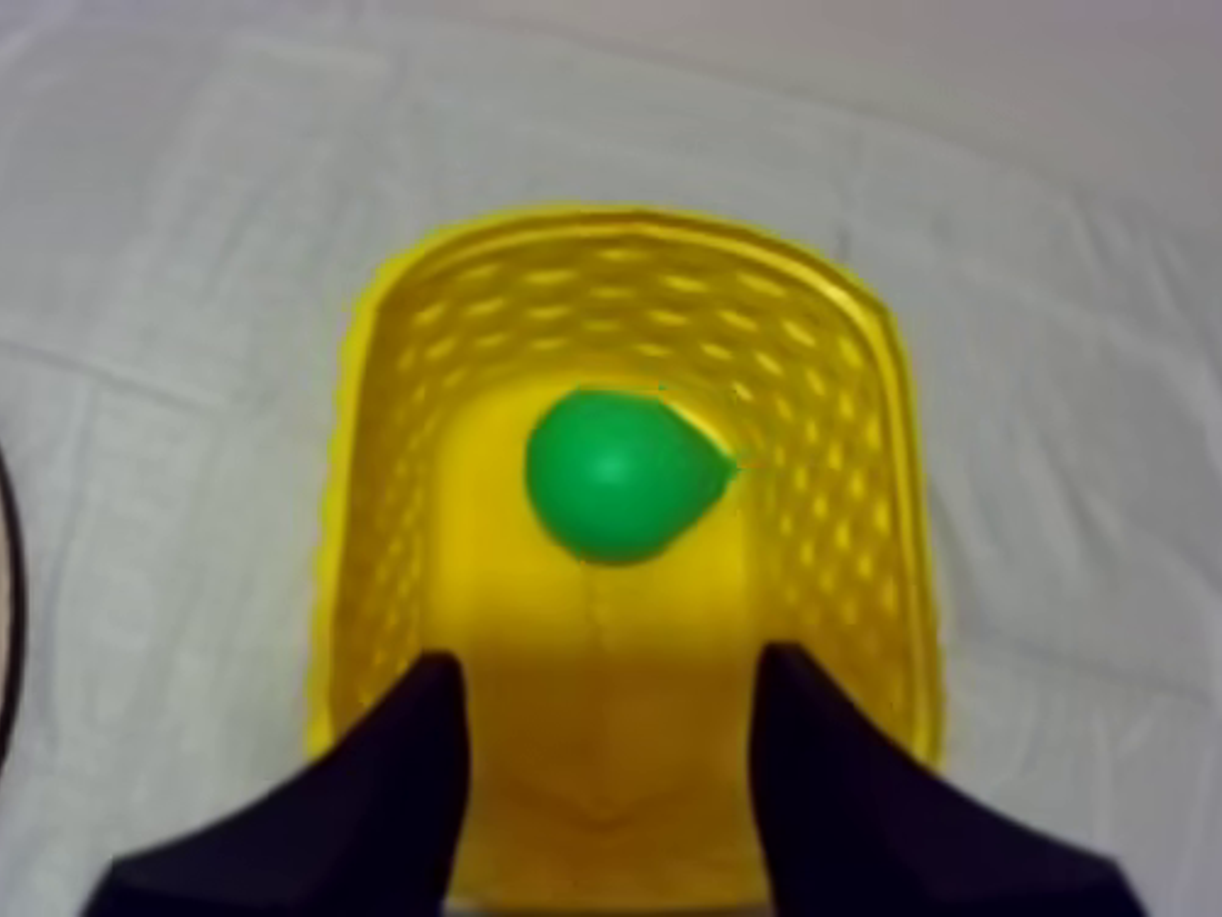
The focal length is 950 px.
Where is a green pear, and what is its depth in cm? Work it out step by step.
Position in the image: (625, 476)
Endpoints: (547, 410), (681, 534)
Span in the image = √((681 - 547)² + (534 - 410)²) = 183 px
Real span ≈ 6.7 cm
Distance from the camera = focal length × real span / span in the image = 950 × 6.7 / 183 = 34.8 cm
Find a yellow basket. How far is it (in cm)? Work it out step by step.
Position in the image: (367, 488)
Endpoints: (318, 559), (930, 559)
Span in the image = 930 - 318 = 612 px
Real span ≈ 17.5 cm
Distance from the camera = focal length × real span / span in the image = 950 × 17.5 / 612 = 27.2 cm
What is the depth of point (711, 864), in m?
0.305
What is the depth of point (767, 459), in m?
0.362
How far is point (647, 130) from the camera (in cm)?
42.5
